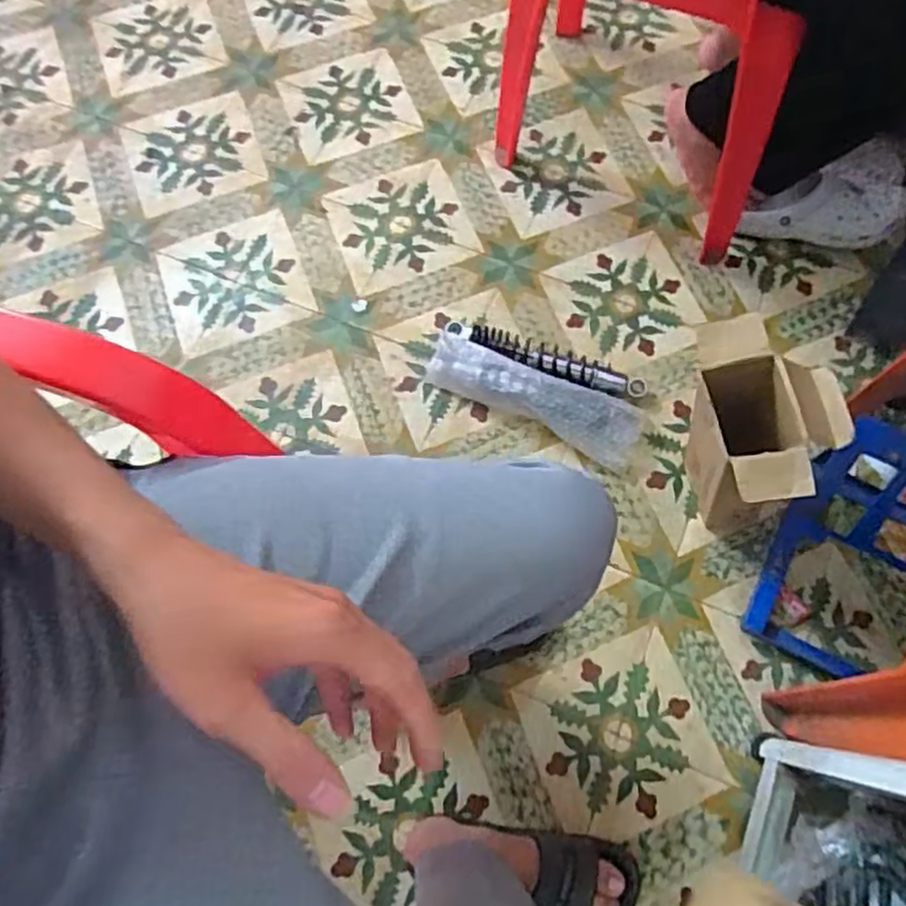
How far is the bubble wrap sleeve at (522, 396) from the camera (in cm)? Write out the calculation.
Edge pixels: (434, 350), (638, 444)
True span ≈ 33.0 cm
Apparent span = sqrt((638 - 434)^2 + (444 - 350)^2) = 225 px
Focal length ≈ 730 px
Distance = focal length * true span / apparent span = 730 * 33.0 / 225 = 107.1 cm
